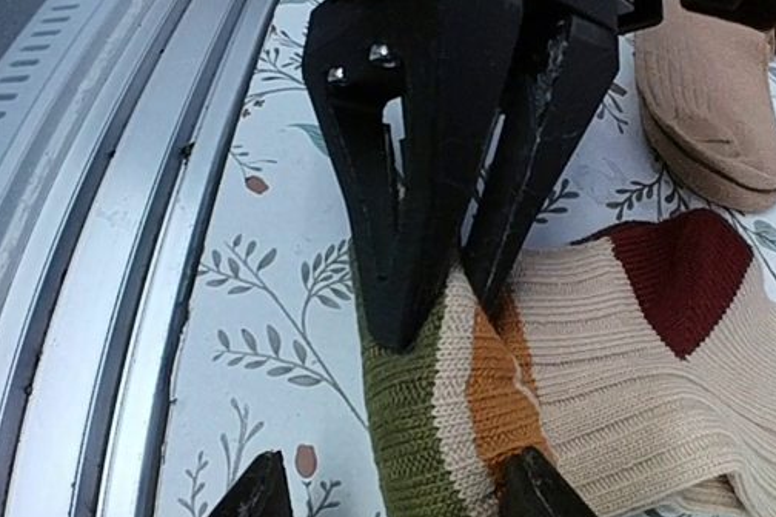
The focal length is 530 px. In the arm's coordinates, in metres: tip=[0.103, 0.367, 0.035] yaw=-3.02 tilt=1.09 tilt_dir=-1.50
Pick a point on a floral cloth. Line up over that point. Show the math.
Floral cloth: at (267, 379)
Where the gripper would land: (397, 473)
Offset right in the picture: about -0.031 m
Offset up in the picture: about 0.028 m
Picture right, in the arm's axes = (cos(yaw), sin(yaw)) = (cos(-3.02), sin(-3.02)) = (-0.993, -0.121)
Picture up, in the arm's axes = (-sin(yaw), cos(yaw)) = (0.121, -0.993)
Move = offset right * picture right + offset up * picture up = -0.031 * (-0.993, -0.121) + 0.028 * (0.121, -0.993) = (0.034, -0.024) m
Target = tip + move = (0.103, 0.367) + (0.034, -0.024) = (0.137, 0.343) m
Distance to move = sqrt(0.034^2 + (-0.024)^2) = 0.042 m
Lined up before moving (within 0.02 m)? 0.042 >= 0.02, so no
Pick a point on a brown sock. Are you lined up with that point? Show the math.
Brown sock: at (707, 113)
Where the gripper would land: (397, 473)
Offset right in the picture: about 0.139 m
Offset up in the picture: about 0.134 m
Picture right, in the arm's axes = (cos(yaw), sin(yaw)) = (cos(-3.02), sin(-3.02)) = (-0.993, -0.121)
Picture up, in the arm's axes = (-sin(yaw), cos(yaw)) = (0.121, -0.993)
Move = offset right * picture right + offset up * picture up = 0.139 * (-0.993, -0.121) + 0.134 * (0.121, -0.993) = (-0.122, -0.150) m
Target = tip + move = (0.103, 0.367) + (-0.122, -0.150) = (-0.019, 0.217) m
Distance to move = sqrt((-0.122)^2 + (-0.150)^2) = 0.193 m
Lined up (within 0.02 m)? 0.193 >= 0.02, so no
